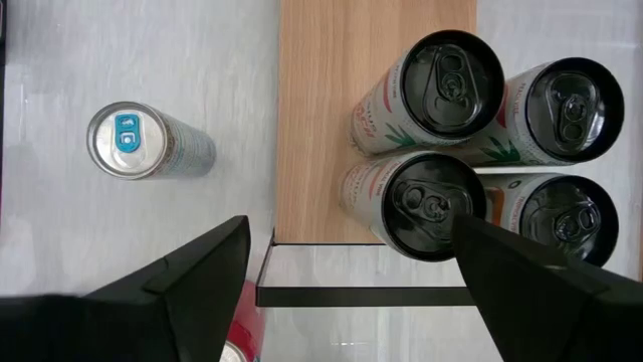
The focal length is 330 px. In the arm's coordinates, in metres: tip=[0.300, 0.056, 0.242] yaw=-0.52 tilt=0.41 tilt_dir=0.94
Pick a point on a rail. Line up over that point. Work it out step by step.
Rail: pixel (362, 296)
Spot straight below the gripper: (321, 209)
Gap right in the image ≈ 0.016 m
Gap up in the image ≈ -0.042 m
Image right, in the arm's axes = (cos(yaw), sin(yaw)) = (cos(-0.52), sin(-0.52)) = (0.868, -0.497)
Image up, in the arm's axes = (-sin(yaw), cos(yaw)) = (0.497, 0.868)
Move = gap right × image right + gap up × image up = 0.016 × (0.868, -0.497) + (-0.042) × (0.497, 0.868) = (-0.007, -0.044) m
Target = tip + move = (0.300, 0.056) + (-0.007, -0.044) = (0.293, 0.012) m
Length of the move = √((-0.007)² + (-0.044)²) = 0.045 m
Already lined up (within 0.02 m)? 0.045 ≥ 0.02, so no
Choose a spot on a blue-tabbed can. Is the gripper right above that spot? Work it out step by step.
Blue-tabbed can: pixel (136, 143)
Spot straight below the gripper: (321, 209)
Gap right in the image ≈ -0.127 m
Gap up in the image ≈ 0.046 m
Image right, in the arm's axes = (cos(yaw), sin(yaw)) = (cos(-0.52), sin(-0.52)) = (0.868, -0.497)
Image up, in the arm's axes = (-sin(yaw), cos(yaw)) = (0.497, 0.868)
Move = gap right × image right + gap up × image up = -0.127 × (0.868, -0.497) + 0.046 × (0.497, 0.868) = (-0.087, 0.103) m
Target = tip + move = (0.300, 0.056) + (-0.087, 0.103) = (0.213, 0.159) m
Length of the move = √((-0.087)² + 0.103²) = 0.135 m
Lined up (within 0.02 m)? 0.135 ≥ 0.02, so no
